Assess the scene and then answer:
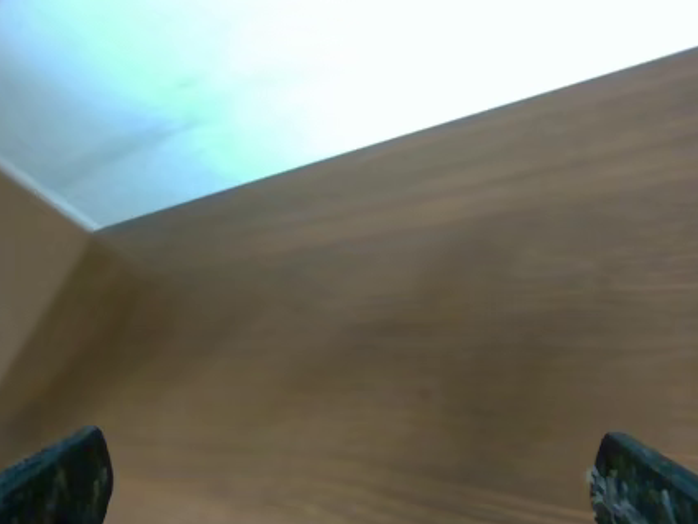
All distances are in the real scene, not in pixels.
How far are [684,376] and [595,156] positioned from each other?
0.677 feet

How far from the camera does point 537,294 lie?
15.65 inches

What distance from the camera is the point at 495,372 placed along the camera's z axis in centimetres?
38.0

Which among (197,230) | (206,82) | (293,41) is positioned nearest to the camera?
(293,41)

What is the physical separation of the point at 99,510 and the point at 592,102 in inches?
19.93

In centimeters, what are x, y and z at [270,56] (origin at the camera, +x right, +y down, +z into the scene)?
(-8.7, -22.6, 59.2)

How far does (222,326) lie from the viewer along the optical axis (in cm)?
61.4

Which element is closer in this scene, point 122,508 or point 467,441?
point 467,441

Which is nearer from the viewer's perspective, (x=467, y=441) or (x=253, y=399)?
(x=467, y=441)

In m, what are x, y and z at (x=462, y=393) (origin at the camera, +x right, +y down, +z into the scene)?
(0.083, 0.096, 0.385)

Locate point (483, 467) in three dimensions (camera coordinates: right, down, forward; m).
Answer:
(0.088, 0.134, 0.344)

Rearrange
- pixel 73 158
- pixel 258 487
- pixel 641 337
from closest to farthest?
pixel 641 337
pixel 258 487
pixel 73 158

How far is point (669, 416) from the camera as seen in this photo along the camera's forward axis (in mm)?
299

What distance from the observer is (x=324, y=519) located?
38.9 cm

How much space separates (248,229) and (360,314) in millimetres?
279

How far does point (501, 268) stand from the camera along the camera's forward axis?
1.413ft

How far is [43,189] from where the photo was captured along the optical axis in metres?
1.00

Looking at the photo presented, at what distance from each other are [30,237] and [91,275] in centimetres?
14.7

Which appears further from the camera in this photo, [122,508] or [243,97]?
[243,97]

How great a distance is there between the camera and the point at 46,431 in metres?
0.71

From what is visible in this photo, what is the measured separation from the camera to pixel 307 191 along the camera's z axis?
68.3 centimetres

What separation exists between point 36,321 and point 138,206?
0.29 m

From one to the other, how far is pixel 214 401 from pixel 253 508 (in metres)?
0.14
